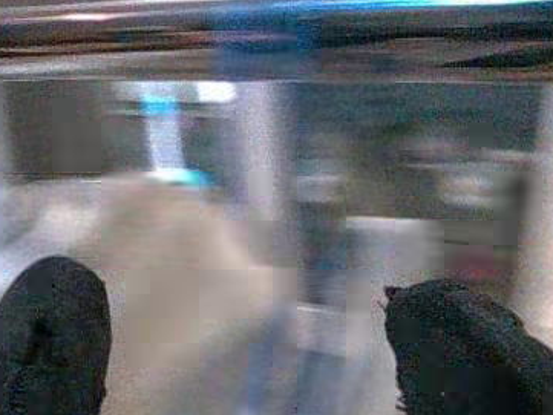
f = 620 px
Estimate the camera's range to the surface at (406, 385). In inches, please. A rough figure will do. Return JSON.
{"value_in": 4}
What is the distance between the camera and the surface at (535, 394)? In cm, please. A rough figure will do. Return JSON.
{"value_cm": 7}
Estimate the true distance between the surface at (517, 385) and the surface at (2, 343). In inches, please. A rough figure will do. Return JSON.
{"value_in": 2}
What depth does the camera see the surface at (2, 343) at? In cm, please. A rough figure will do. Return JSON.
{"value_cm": 7}
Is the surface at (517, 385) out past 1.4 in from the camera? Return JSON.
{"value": true}
